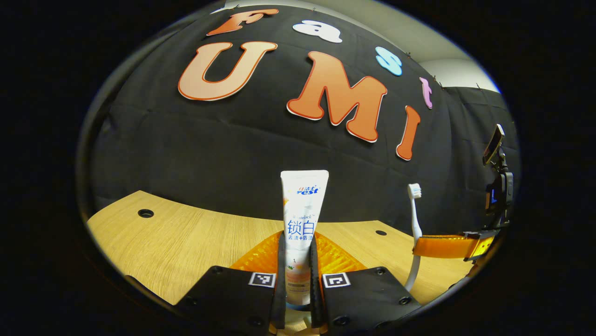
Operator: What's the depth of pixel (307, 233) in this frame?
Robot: 11.9cm
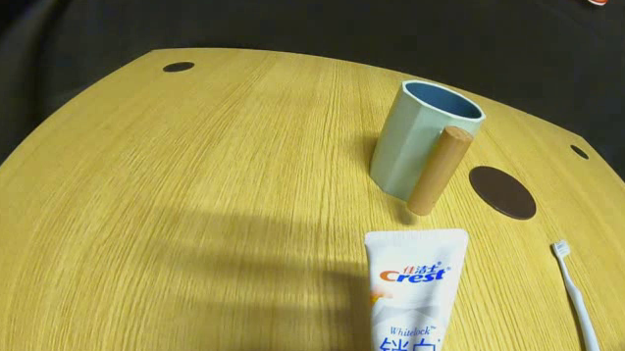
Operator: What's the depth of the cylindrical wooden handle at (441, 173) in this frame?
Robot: 20.1cm
